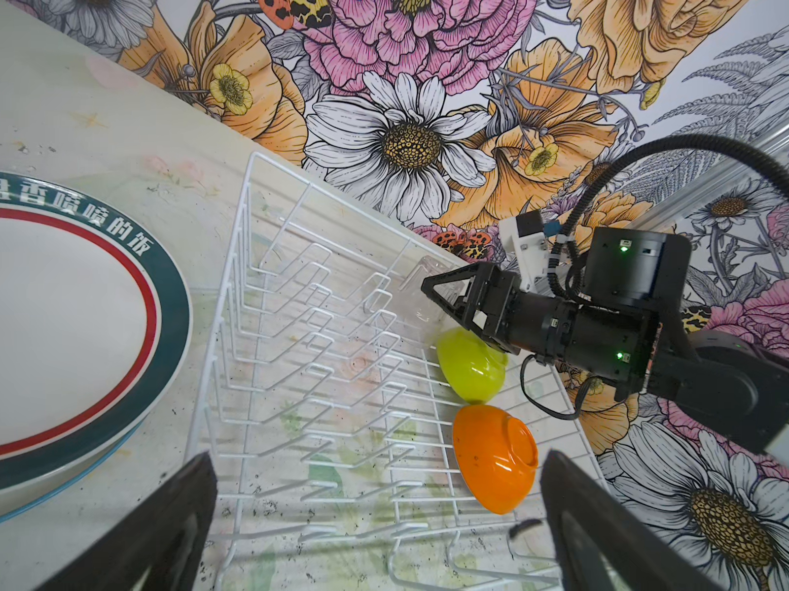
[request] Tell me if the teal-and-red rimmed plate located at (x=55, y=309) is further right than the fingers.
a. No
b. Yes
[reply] a.
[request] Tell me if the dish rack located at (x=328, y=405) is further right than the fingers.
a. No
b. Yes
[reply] a.
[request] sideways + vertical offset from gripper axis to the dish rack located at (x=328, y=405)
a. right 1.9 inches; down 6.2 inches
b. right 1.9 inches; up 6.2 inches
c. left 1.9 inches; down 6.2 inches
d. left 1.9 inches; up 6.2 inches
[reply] c.
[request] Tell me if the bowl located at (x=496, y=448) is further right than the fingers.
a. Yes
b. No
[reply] a.
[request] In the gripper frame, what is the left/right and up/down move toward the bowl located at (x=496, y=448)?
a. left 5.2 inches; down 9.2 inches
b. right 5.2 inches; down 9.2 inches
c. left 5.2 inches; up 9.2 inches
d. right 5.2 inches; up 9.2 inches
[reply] b.
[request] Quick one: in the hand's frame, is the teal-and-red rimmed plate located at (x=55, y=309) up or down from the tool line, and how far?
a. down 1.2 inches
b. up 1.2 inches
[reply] a.
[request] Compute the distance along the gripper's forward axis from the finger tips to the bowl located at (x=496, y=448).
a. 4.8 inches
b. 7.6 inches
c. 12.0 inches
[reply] b.
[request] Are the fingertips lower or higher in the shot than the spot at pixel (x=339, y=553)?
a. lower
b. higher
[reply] b.
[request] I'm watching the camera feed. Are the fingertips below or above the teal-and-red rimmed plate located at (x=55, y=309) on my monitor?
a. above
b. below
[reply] b.
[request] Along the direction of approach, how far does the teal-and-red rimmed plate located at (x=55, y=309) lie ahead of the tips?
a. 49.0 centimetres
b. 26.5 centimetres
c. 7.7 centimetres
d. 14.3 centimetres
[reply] d.
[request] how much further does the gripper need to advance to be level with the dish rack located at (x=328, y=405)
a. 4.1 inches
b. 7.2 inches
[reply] b.
